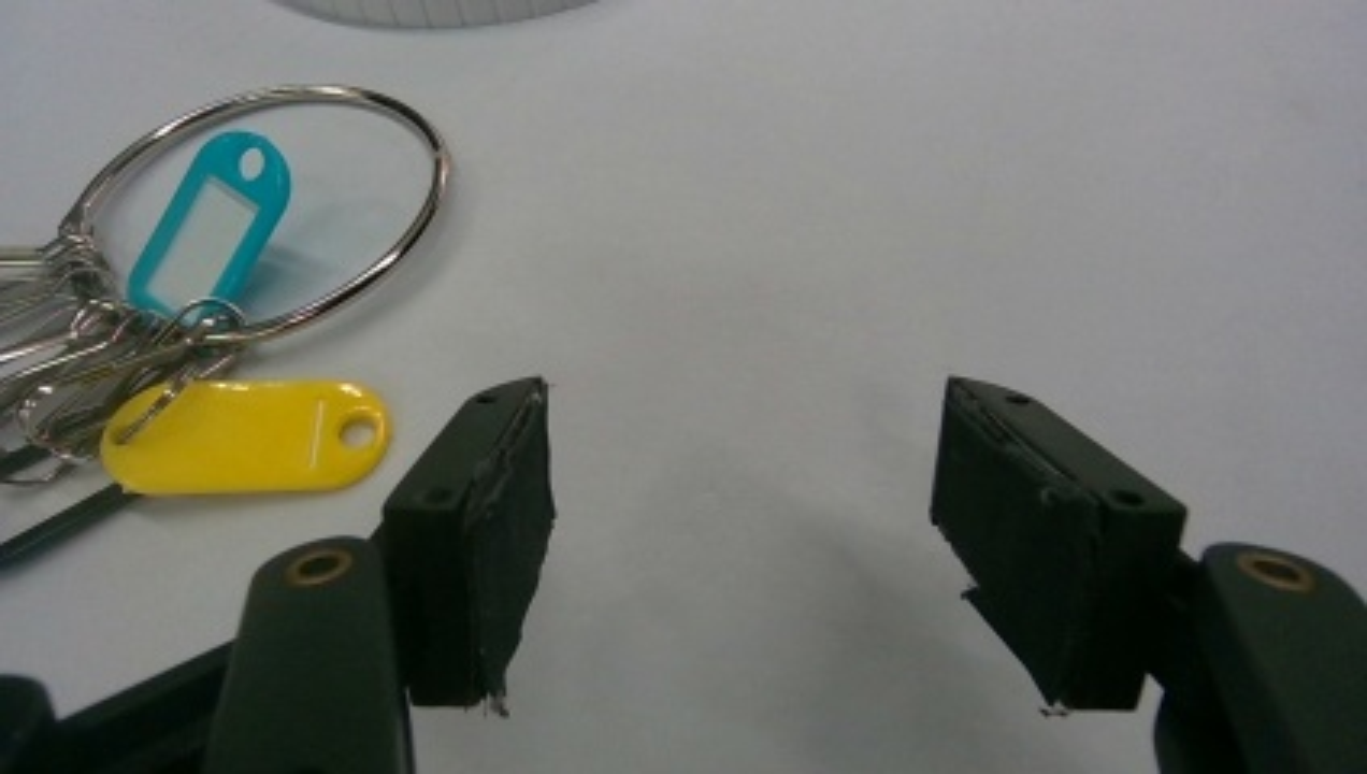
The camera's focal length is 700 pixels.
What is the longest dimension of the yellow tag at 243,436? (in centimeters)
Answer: 5.0 cm
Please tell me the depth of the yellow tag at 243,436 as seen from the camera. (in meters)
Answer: 0.129 m
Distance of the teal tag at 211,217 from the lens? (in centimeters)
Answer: 14.6 cm
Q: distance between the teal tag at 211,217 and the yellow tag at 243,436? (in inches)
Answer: 2.0 in
